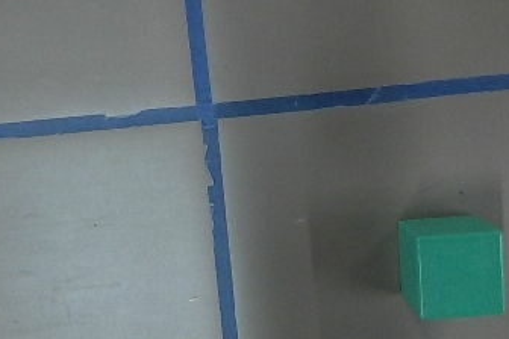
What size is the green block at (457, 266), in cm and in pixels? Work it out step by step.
Actual size ≈ 5.8 cm
Opposite edges: (402, 270), (503, 264)
Size in the image = √((503 - 402)² + (270 - 264)²) = 101 px
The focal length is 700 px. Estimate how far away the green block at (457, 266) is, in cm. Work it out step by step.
Depth = focal length · actual size / size in the image = 700 · 5.8 / 101 = 40.2 cm
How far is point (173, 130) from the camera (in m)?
0.437
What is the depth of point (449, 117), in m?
0.433
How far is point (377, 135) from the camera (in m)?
0.436
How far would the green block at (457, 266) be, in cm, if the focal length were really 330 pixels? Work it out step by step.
Depth = focal length · actual size / size in the image = 330 · 5.8 / 101 = 19.0 cm
